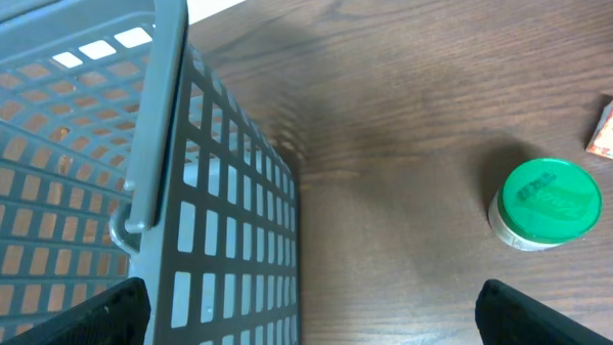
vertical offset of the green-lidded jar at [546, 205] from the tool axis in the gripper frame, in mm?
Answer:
down by 56 mm
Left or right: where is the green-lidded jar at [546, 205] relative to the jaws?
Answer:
right
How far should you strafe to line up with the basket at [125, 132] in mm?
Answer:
left by 206 mm
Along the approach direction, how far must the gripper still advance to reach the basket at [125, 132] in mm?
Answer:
about 277 mm
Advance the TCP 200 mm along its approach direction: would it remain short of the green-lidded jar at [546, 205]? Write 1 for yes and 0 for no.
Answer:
0
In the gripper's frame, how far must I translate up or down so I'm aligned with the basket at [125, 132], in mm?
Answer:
down by 41 mm
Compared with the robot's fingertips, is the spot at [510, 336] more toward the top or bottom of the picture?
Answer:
bottom
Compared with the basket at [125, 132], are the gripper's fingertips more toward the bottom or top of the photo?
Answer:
bottom
